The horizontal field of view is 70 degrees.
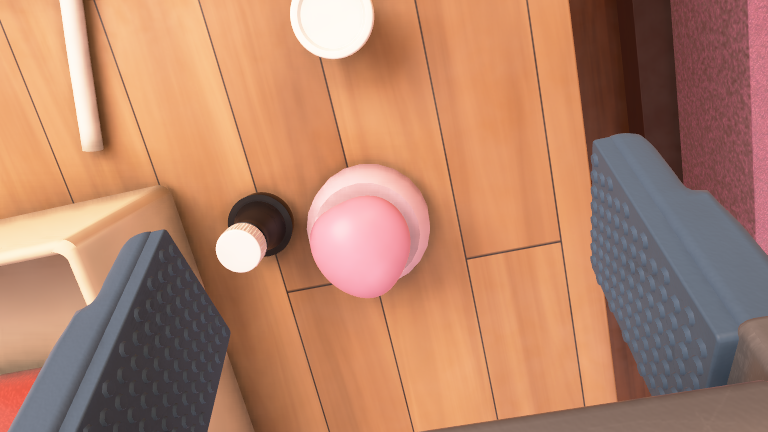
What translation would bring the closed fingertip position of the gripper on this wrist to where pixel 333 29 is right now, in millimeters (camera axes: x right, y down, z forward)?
(-35, -134, 242)

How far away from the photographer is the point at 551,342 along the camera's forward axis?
48.8 centimetres

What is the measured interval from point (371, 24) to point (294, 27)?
0.172ft

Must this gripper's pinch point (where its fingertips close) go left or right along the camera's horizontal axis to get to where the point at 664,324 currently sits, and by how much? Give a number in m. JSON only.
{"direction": "right", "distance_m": 0.046}

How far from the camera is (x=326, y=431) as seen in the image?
1.741ft

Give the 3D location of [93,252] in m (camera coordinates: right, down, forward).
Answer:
(-0.184, 0.023, 0.349)

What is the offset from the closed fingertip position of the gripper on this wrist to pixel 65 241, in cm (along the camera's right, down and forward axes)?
(-19.4, 0.8, 20.3)

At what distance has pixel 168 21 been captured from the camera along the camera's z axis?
42.5 centimetres

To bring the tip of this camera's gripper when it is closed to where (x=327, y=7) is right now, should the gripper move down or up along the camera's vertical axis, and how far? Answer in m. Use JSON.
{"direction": "up", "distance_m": 0.147}

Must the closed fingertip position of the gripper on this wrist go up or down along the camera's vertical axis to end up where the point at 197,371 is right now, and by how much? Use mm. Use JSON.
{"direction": "down", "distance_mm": 28}

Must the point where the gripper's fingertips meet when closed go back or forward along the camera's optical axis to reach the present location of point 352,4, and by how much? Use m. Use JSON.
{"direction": "forward", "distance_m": 0.237}

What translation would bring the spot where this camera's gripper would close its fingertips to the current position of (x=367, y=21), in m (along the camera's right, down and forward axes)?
(-0.012, -0.138, 0.238)

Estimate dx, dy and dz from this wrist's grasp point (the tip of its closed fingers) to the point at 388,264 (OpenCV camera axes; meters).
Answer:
(0.002, 0.027, 0.259)

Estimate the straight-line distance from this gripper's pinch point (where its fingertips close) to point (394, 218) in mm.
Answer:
259

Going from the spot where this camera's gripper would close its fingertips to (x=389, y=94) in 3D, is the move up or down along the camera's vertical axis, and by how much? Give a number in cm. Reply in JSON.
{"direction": "up", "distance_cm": 10.3}

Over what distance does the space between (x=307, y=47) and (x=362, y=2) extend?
4.8cm

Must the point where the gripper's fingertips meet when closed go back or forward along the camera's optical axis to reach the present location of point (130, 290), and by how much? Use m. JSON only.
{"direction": "back", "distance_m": 0.021}

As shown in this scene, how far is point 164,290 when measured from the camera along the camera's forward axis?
11.9 centimetres

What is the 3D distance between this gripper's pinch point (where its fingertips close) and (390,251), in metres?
0.258

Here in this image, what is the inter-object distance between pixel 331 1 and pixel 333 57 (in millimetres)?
36
